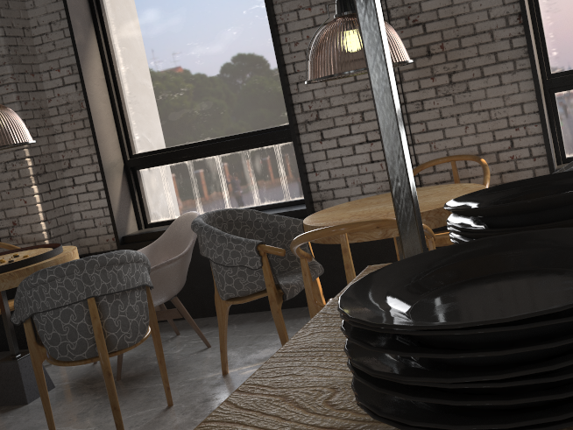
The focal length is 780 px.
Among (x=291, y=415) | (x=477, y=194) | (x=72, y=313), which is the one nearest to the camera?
(x=291, y=415)

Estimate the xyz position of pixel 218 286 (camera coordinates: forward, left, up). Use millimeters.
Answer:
(4116, 351, -372)

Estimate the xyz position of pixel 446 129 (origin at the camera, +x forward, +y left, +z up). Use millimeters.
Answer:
(4933, -1030, 552)

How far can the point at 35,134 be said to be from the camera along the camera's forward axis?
5874 millimetres

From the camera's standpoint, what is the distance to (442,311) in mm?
730

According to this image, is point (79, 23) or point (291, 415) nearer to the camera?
point (291, 415)

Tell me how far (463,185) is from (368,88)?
1.30 metres

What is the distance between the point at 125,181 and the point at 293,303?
1.67 m

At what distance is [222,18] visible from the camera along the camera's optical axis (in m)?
5.69

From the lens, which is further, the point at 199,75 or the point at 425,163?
the point at 199,75

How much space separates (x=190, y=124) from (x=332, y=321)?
496 cm

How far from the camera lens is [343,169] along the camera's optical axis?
525cm

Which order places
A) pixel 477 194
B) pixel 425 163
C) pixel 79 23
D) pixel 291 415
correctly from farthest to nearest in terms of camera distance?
pixel 79 23, pixel 425 163, pixel 477 194, pixel 291 415

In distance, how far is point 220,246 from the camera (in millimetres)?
3965

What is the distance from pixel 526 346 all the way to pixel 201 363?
13.9ft

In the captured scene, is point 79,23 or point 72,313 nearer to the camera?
point 72,313

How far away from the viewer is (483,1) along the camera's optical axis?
15.4ft

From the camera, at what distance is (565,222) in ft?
3.00

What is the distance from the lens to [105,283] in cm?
350

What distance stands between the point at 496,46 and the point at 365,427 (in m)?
4.34

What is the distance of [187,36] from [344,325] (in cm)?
534

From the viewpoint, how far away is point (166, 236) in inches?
212

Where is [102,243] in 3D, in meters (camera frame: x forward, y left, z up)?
(6.09, 1.41, -0.21)
